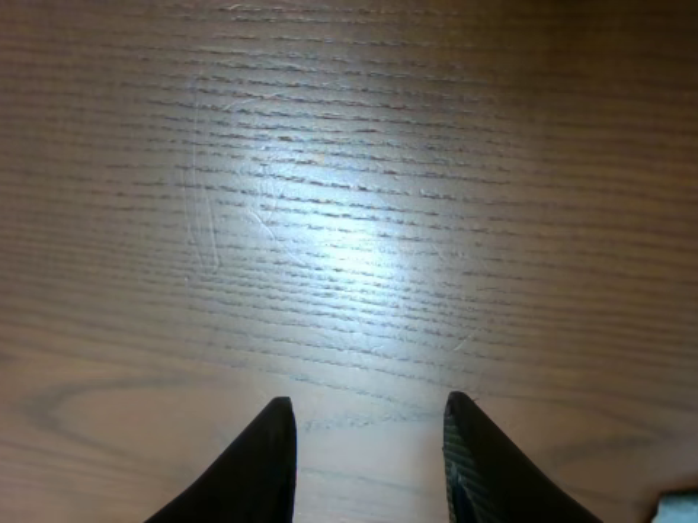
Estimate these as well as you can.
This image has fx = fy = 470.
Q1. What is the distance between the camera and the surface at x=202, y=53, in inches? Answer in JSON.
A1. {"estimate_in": 4.9}

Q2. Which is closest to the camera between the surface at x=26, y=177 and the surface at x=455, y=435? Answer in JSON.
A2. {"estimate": "surface at x=455, y=435"}

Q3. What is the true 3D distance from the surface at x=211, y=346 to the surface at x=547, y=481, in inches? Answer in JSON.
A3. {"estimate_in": 5.9}

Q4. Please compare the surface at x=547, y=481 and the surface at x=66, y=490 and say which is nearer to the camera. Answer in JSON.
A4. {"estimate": "surface at x=547, y=481"}

